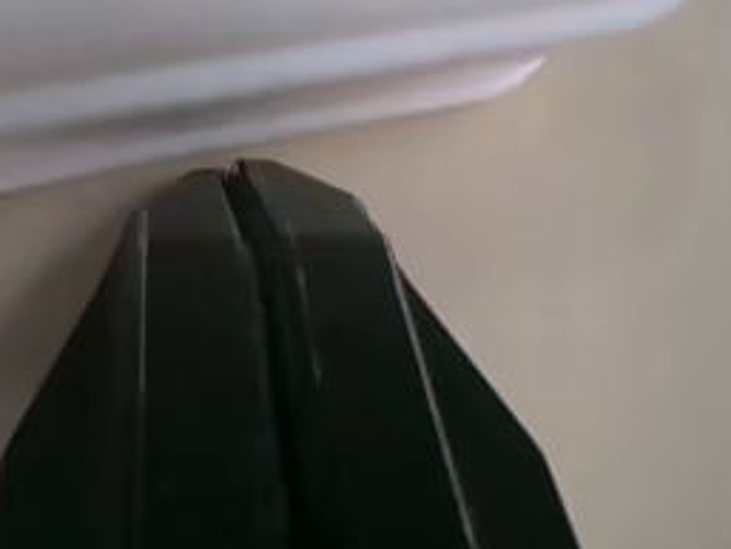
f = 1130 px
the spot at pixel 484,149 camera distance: 118 mm
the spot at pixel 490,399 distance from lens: 69 mm
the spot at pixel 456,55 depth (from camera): 94 mm
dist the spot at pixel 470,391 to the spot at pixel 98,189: 37 mm
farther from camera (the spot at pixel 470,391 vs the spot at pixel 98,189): The spot at pixel 98,189
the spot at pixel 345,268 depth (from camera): 71 mm
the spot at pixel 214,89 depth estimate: 80 mm
